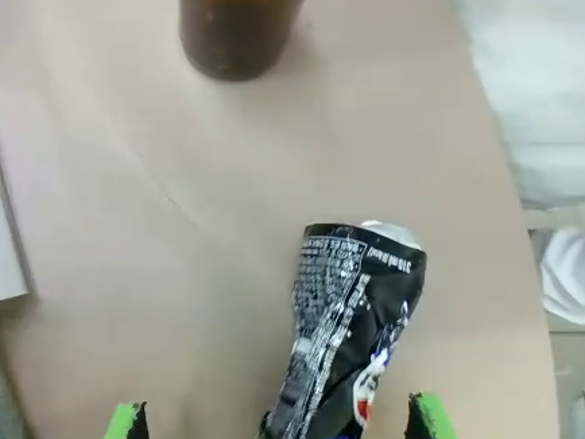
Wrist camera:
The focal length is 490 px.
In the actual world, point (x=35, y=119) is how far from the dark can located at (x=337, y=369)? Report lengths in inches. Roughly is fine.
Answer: 7 inches
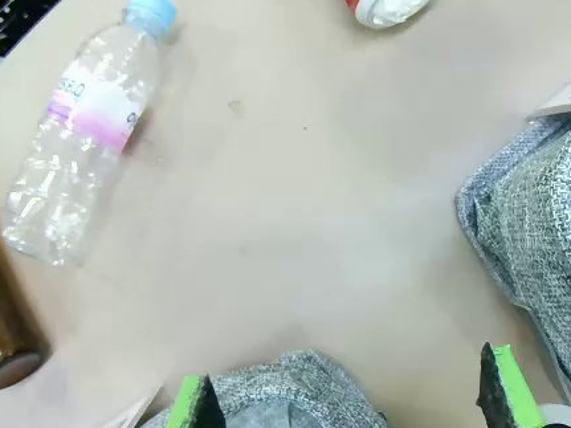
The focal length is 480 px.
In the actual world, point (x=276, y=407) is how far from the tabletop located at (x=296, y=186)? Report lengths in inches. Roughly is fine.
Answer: 5 inches
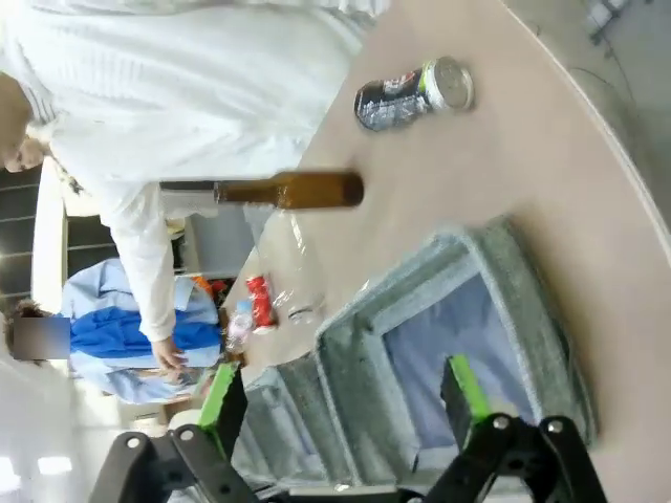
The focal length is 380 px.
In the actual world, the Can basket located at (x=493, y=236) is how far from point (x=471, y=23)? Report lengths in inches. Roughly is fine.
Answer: 9 inches
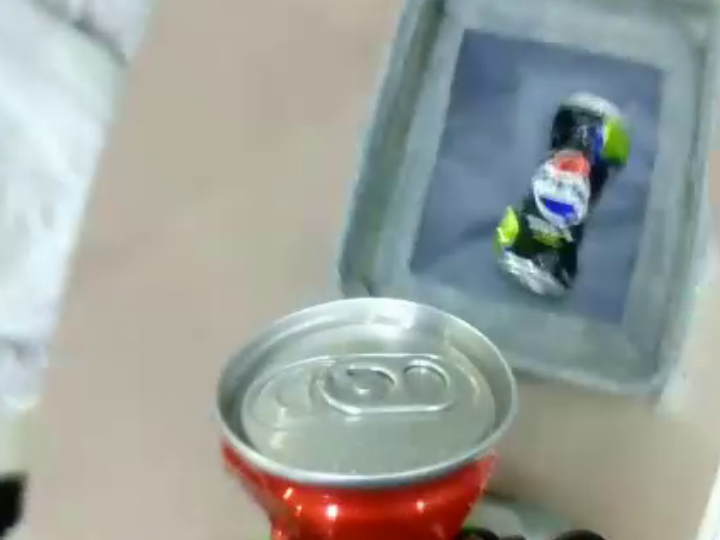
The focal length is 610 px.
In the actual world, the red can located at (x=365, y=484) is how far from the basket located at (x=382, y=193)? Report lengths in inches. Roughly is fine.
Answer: 14 inches
